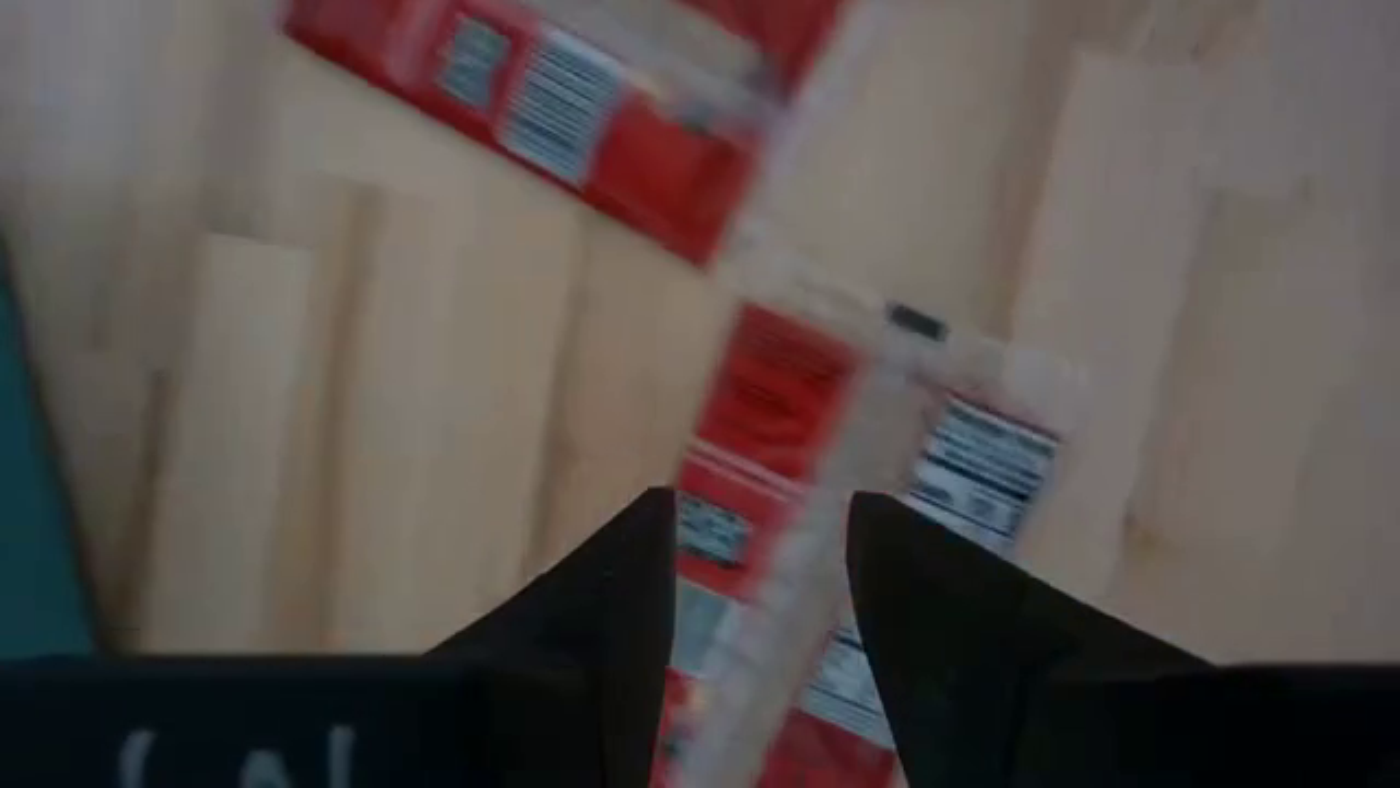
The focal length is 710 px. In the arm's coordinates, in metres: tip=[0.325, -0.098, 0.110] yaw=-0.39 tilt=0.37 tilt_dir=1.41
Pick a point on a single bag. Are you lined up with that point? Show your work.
Single bag: pixel (878, 473)
Spot straight below the gripper: (771, 467)
Gap right in the picture ≈ 0.032 m
Gap up in the picture ≈ -0.002 m
Picture right, in the arm's axes = (cos(yaw), sin(yaw)) = (cos(-0.39), sin(-0.39)) = (0.925, -0.380)
Picture up, in the arm's axes = (-sin(yaw), cos(yaw)) = (0.380, 0.925)
Move = gap right * picture right + gap up * picture up = 0.032 * (0.925, -0.380) + (-0.002) * (0.380, 0.925) = (0.029, -0.014) m
New position = tip + move = (0.325, -0.098) + (0.029, -0.014) = (0.354, -0.112) m
Length of the move = sqrt(0.029^2 + (-0.014)^2) = 0.032 m
Lined up (within 0.02 m)? 0.032 >= 0.02, so no
